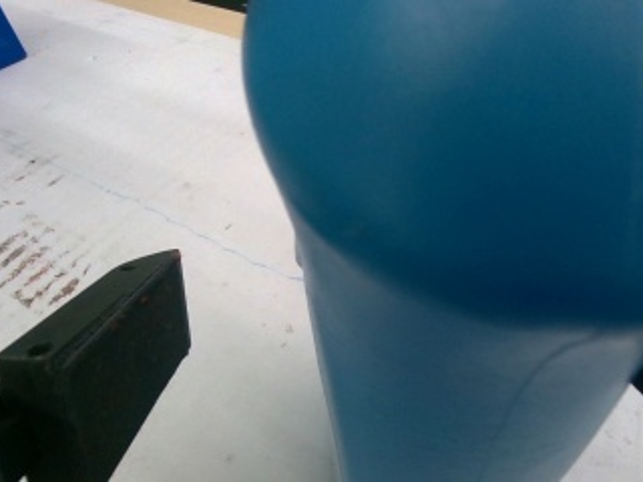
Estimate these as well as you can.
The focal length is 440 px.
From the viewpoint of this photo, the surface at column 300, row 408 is 17.7 cm away.
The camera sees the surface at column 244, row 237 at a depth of 24.3 cm.
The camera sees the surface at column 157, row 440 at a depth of 17.3 cm.
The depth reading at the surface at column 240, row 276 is 22.5 cm.
